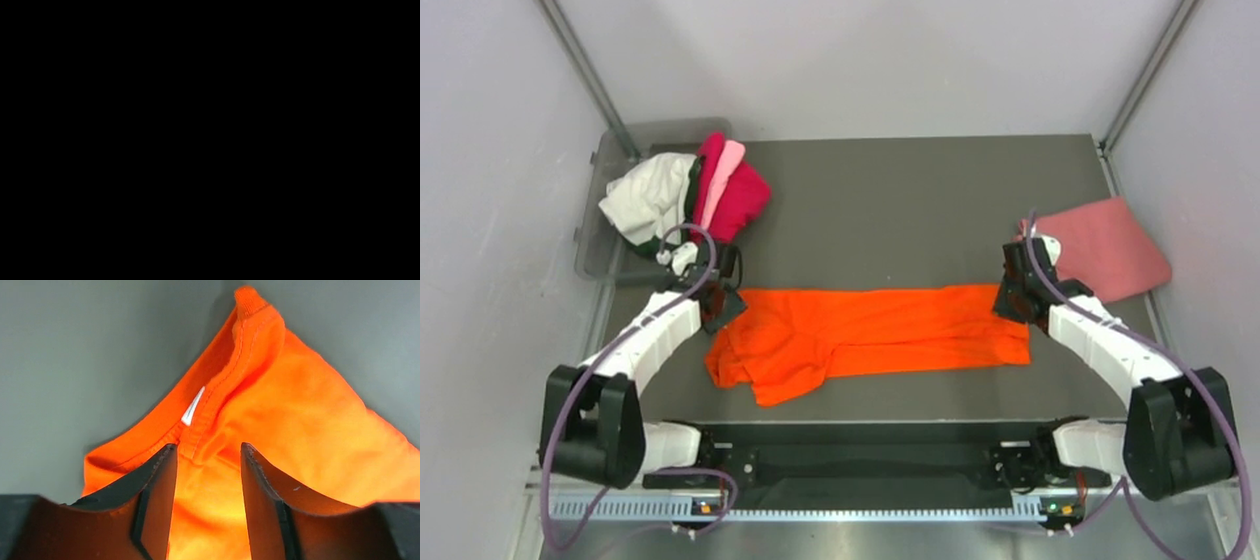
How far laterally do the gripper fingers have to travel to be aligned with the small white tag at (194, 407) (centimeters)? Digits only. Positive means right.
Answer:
-0.9
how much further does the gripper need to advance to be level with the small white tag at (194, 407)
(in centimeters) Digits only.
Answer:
3.5
